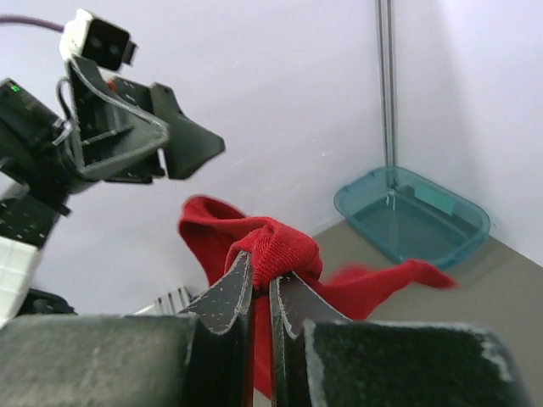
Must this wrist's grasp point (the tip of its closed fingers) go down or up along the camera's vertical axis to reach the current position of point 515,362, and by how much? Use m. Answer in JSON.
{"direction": "down", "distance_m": 0.265}

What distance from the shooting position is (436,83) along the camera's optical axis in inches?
29.74

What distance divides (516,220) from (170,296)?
878mm

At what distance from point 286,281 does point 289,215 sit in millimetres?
891

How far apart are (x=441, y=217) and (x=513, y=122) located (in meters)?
0.309

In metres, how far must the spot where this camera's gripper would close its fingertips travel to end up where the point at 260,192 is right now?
0.764

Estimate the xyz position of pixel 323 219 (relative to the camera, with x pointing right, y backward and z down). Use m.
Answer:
(0.160, -1.019, 0.039)

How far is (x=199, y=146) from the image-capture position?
0.294 m

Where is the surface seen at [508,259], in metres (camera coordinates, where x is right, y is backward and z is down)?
(0.546, -0.757, 0.121)

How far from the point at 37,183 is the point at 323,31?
663 mm

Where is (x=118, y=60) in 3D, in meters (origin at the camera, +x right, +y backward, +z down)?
(-0.151, -0.324, -0.143)

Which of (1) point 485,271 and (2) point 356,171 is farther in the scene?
(2) point 356,171

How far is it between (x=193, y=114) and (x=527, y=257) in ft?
2.686

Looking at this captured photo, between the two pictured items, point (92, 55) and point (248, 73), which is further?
point (248, 73)

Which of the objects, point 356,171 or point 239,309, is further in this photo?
point 356,171

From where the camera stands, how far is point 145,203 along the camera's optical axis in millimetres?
784

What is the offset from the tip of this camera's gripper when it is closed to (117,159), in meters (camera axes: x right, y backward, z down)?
(-0.112, -0.099, -0.055)

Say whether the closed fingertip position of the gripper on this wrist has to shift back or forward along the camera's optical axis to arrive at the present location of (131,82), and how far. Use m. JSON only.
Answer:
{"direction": "forward", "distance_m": 0.172}

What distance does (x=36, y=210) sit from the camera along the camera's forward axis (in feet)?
1.117

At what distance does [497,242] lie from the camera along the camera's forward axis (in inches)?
31.41

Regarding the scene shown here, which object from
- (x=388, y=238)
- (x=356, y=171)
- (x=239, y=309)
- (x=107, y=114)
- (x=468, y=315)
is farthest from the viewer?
(x=356, y=171)

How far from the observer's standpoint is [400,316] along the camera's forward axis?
0.719 meters

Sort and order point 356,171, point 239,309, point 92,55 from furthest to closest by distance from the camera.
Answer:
1. point 356,171
2. point 92,55
3. point 239,309

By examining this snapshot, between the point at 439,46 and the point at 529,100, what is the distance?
0.217 meters

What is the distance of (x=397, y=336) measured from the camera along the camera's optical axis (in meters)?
0.033

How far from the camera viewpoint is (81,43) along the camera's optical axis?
0.295m

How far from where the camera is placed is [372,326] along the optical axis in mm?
34
